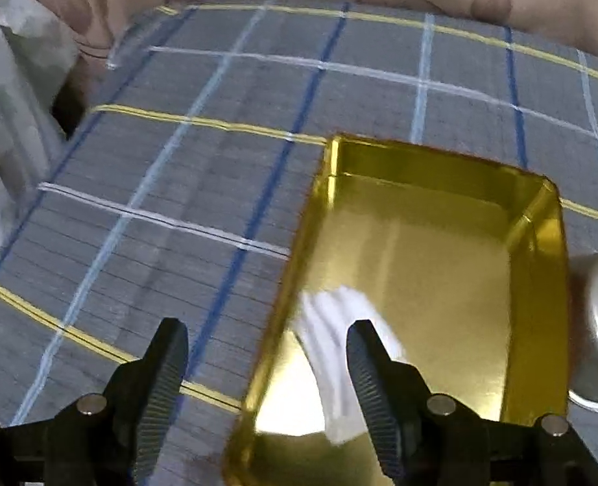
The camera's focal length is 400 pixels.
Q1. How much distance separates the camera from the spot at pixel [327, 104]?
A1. ~14.0 in.

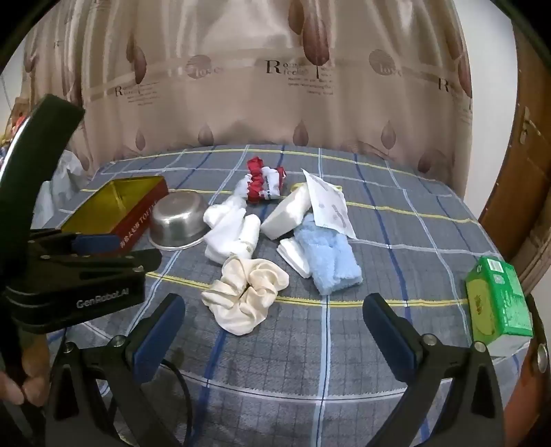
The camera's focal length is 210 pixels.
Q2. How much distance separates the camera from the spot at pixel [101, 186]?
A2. ~18.8 in.

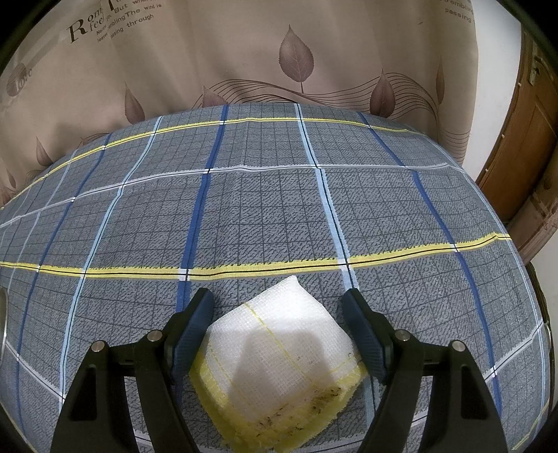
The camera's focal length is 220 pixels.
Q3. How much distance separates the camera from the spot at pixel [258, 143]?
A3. ~8.8 in.

